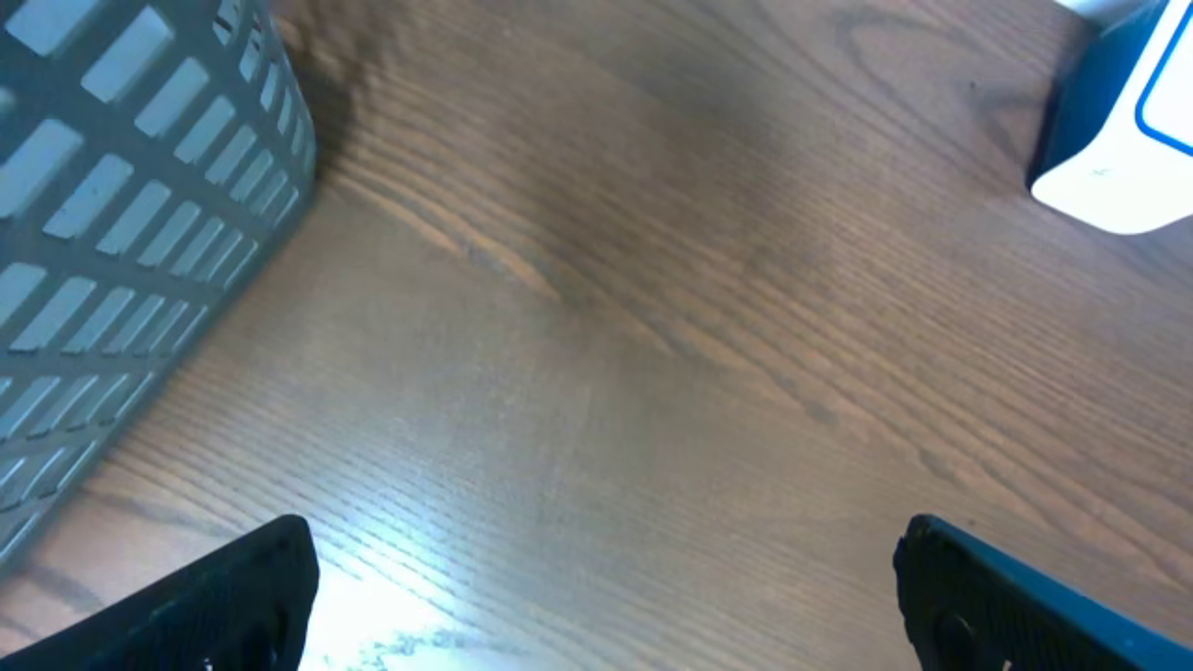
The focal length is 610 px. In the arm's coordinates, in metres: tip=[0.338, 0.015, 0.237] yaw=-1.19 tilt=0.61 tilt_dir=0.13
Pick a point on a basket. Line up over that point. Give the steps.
Basket: pixel (129, 205)
Where the gripper would land: (520, 456)
Error right in the picture ~ -0.128 m
Error up in the picture ~ 0.082 m
Picture right, in the arm's axes = (cos(yaw), sin(yaw)) = (cos(-1.19), sin(-1.19)) = (0.372, -0.928)
Picture up, in the arm's axes = (-sin(yaw), cos(yaw)) = (0.928, 0.372)
Move = error right * picture right + error up * picture up = -0.128 * (0.372, -0.928) + 0.082 * (0.928, 0.372) = (0.028, 0.149) m
Target = tip + move = (0.338, 0.015) + (0.028, 0.149) = (0.366, 0.164) m
Length of the move = sqrt(0.028**2 + 0.149**2) = 0.152 m
Lined up before moving (within 0.02 m)? 0.152 >= 0.02, so no
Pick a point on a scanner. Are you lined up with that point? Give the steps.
Scanner: pixel (1128, 129)
Where the gripper would land: (520, 456)
Error right in the picture ~ 0.338 m
Error up in the picture ~ 0.190 m
Picture right, in the arm's axes = (cos(yaw), sin(yaw)) = (cos(-1.19), sin(-1.19)) = (0.372, -0.928)
Picture up, in the arm's axes = (-sin(yaw), cos(yaw)) = (0.928, 0.372)
Move = error right * picture right + error up * picture up = 0.338 * (0.372, -0.928) + 0.190 * (0.928, 0.372) = (0.302, -0.243) m
Target = tip + move = (0.338, 0.015) + (0.302, -0.243) = (0.640, -0.228) m
Length of the move = sqrt(0.302**2 + (-0.243)**2) = 0.388 m
Lined up (within 0.02 m)? 0.388 >= 0.02, so no
